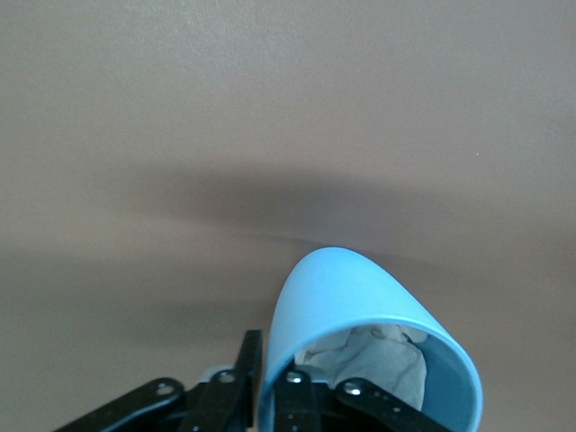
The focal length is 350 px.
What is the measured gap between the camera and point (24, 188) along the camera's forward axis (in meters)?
0.188

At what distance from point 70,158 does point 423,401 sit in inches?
8.41

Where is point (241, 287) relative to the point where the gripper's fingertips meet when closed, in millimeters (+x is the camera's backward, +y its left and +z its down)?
(-54, 20, -20)

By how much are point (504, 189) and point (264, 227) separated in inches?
5.85

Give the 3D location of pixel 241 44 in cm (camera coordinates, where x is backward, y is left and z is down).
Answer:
(-17.5, 2.5, -8.9)

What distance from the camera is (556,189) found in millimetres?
215

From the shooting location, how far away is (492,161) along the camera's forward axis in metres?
0.206

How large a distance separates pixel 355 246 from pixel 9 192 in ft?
0.646

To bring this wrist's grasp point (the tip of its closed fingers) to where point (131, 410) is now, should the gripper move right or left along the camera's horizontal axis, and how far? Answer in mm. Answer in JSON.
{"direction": "left", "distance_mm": 36}

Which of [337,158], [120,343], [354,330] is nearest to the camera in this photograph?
[354,330]

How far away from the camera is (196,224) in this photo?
0.665 feet

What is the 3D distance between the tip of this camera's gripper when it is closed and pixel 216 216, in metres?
0.081

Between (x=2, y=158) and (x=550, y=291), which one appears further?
(x=550, y=291)

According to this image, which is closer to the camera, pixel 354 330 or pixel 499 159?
pixel 354 330

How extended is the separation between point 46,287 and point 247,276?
0.119 metres

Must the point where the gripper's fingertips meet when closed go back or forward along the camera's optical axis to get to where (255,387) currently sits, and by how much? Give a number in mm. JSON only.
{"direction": "back", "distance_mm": 30}

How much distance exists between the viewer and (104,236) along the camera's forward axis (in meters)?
0.200

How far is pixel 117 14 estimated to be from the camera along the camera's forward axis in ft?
0.547

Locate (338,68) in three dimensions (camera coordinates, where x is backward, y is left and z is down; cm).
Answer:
(-18.3, -2.5, -8.0)

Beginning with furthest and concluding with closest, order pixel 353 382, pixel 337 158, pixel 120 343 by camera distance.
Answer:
pixel 120 343 → pixel 337 158 → pixel 353 382

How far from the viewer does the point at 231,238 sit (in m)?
0.207

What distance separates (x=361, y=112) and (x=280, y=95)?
0.149ft

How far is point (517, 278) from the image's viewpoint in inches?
9.20

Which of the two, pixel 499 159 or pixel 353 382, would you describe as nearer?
pixel 353 382

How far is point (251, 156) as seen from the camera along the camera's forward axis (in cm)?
19.3

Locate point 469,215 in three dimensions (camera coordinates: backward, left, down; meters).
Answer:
(-0.216, -0.111, -0.003)

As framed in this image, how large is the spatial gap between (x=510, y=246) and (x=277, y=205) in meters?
0.154
